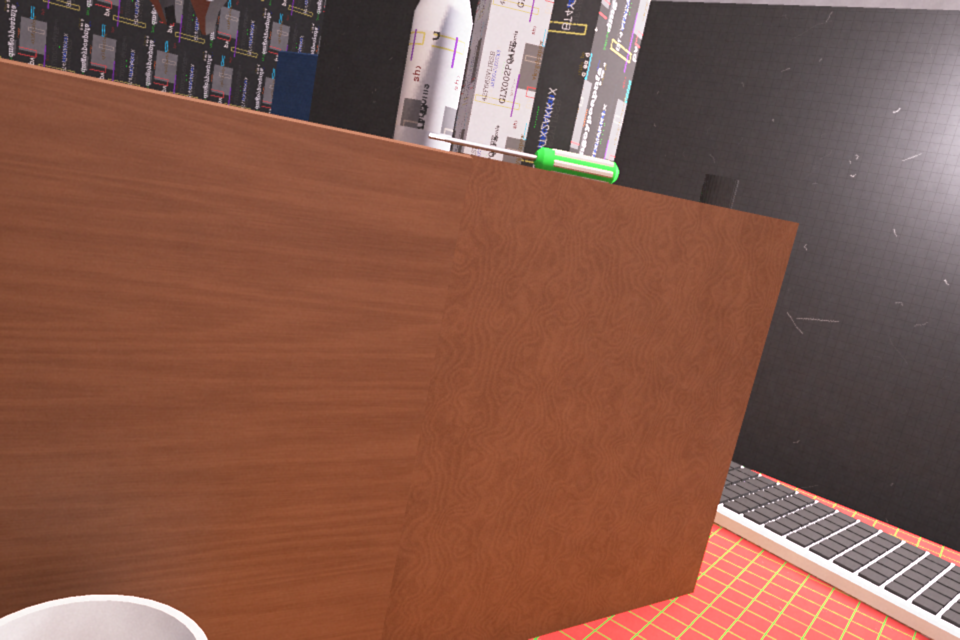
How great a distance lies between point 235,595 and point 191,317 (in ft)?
0.39

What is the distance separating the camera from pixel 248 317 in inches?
10.57

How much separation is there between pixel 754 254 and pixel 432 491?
0.788 ft

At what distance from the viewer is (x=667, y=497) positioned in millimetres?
458

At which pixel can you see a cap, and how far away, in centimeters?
(718, 191), 44.4 centimeters

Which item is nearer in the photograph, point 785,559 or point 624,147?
point 785,559

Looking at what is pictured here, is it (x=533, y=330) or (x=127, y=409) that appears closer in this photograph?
(x=127, y=409)

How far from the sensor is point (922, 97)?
0.74 meters

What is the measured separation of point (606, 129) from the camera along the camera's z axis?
53.3 centimetres

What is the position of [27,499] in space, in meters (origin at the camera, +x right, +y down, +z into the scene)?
(-0.154, 0.061, 0.248)

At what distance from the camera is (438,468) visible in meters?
0.35

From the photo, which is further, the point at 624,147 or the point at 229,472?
the point at 624,147

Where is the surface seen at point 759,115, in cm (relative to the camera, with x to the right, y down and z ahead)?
(32.0, -23.4, 83.8)

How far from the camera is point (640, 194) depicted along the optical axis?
371 millimetres

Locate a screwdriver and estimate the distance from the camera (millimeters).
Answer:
(552, 160), 447 millimeters

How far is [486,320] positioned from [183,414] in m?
0.14

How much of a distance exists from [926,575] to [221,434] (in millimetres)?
555

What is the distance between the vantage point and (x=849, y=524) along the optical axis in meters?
0.65

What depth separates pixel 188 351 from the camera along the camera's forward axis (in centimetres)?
26.1
